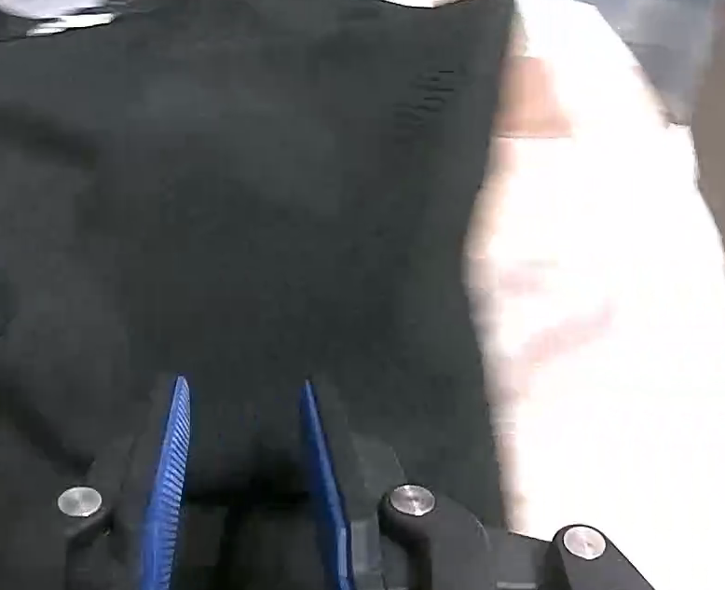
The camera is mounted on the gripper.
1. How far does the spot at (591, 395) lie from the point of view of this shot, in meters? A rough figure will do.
~0.18 meters
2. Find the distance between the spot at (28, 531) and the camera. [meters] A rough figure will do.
~0.06 meters
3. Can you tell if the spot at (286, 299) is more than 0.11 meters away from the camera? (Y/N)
Y
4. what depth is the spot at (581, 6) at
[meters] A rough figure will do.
~0.33 meters
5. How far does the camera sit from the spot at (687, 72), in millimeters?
~742 millimeters
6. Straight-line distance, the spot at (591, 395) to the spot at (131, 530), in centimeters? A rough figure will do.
~16 centimeters
